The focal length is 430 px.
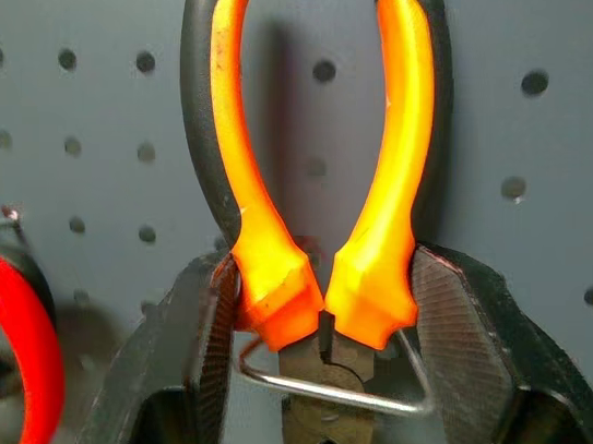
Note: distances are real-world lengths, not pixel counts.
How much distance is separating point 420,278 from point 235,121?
5.0cm

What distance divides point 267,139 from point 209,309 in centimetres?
5.7

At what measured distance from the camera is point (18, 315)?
114mm

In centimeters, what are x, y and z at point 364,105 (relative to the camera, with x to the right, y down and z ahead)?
(1.7, -2.9, 11.0)

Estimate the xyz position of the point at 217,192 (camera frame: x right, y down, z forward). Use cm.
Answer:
(-1.6, -0.6, 8.7)

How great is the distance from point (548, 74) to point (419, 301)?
61mm

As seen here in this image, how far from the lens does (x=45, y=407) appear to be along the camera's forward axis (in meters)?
0.12

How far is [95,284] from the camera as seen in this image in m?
0.13

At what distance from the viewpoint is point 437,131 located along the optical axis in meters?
0.09

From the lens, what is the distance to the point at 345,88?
0.11m

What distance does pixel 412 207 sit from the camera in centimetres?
8.9

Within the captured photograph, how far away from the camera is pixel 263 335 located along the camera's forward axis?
0.09 m

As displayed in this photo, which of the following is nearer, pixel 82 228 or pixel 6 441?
pixel 82 228

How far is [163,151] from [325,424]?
0.08 metres

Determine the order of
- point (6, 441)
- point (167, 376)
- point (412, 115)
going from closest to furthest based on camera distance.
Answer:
point (167, 376) < point (412, 115) < point (6, 441)

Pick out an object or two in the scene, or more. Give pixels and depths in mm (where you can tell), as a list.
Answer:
- pliers [379, 219]: 88 mm
- wire hook [329, 388]
- pegboard [547, 193]: 108 mm

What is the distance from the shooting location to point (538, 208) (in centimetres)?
10.9

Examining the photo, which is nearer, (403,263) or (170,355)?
(170,355)
